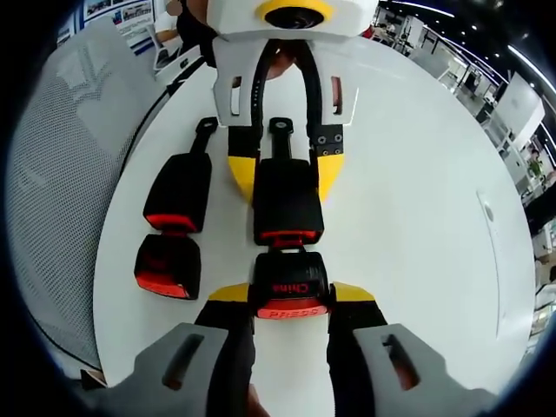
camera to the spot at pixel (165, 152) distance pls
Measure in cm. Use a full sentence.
The range from the camera to the spot at pixel (165, 152) is 18.1 centimetres.
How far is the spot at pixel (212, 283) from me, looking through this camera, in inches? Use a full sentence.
The range from the camera to the spot at pixel (212, 283) is 4.9 inches.
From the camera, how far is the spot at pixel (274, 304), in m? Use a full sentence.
The range from the camera to the spot at pixel (274, 304) is 0.100 metres.
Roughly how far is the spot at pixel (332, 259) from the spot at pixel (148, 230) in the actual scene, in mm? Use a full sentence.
The spot at pixel (148, 230) lies at a distance from the spot at pixel (332, 259) of about 165 millimetres.
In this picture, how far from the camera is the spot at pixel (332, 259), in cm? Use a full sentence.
From the viewpoint of this photo, the spot at pixel (332, 259) is 14.1 centimetres away.
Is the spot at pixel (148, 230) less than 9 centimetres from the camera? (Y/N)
N.
